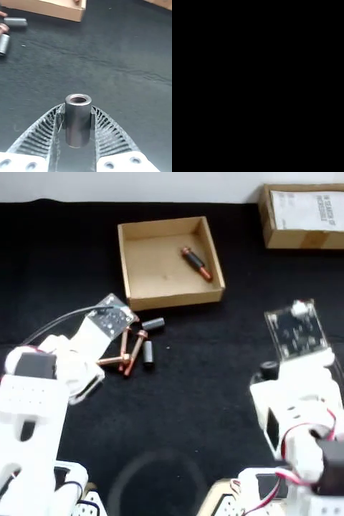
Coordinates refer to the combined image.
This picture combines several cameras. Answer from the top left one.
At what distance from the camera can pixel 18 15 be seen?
0.316m

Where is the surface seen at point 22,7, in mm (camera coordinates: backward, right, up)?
(-312, -121, 150)

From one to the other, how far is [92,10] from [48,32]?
112 millimetres

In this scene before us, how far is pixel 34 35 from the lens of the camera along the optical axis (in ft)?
1.031

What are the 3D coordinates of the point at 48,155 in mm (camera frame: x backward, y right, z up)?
(-83, -19, -35)

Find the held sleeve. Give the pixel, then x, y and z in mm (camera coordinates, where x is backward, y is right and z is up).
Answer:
(78, 123), at (-121, -6, -28)

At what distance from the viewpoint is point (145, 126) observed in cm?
32.1

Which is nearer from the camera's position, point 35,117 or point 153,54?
point 35,117

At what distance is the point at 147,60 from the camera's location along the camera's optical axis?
0.359 m

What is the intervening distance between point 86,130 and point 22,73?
0.210 metres

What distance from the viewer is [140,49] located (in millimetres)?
361

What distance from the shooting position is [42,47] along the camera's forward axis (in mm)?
312

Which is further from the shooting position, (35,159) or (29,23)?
(29,23)

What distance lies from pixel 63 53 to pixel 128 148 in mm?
260

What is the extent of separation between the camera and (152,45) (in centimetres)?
37.1

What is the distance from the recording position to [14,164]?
0.072m

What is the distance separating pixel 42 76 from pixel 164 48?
285 millimetres

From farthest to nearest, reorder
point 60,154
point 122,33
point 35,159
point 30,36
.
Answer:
point 122,33, point 30,36, point 60,154, point 35,159
